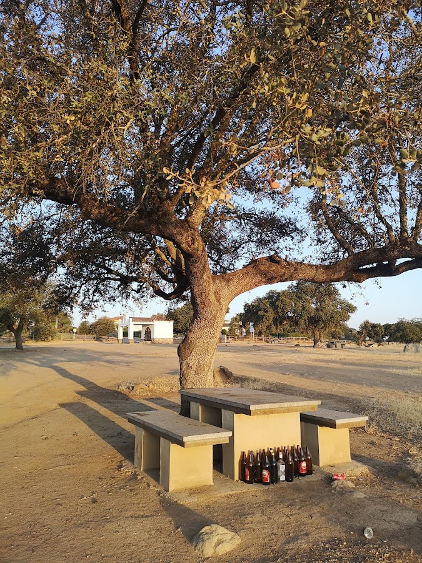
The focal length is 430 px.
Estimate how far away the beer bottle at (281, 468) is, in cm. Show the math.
Edges: (280, 451), (281, 481)
Physical size ≈ 35.6 cm
Size in the image = √((281 - 280)² + (481 - 451)²) = 30 px
Depth = focal length · physical size / size in the image = 430 · 35.6 / 30 = 510.3 cm
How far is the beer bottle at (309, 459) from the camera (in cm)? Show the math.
Edges: (307, 447), (310, 475)
Physical size ≈ 34.3 cm
Size in the image = √((310 - 307)² + (475 - 447)²) = 28 px
Depth = focal length · physical size / size in the image = 430 · 34.3 / 28 = 526.7 cm
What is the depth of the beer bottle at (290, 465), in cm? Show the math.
Edges: (289, 452), (289, 481)
Physical size ≈ 34.8 cm
Size in the image = 481 - 452 = 29 px
Depth = focal length · physical size / size in the image = 430 · 34.8 / 29 = 516.0 cm
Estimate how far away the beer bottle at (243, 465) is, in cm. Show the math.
Edges: (244, 451), (242, 481)
Physical size ≈ 35.0 cm
Size in the image = √((244 - 242)² + (481 - 451)²) = 30 px
Depth = focal length · physical size / size in the image = 430 · 35.0 / 30 = 501.7 cm
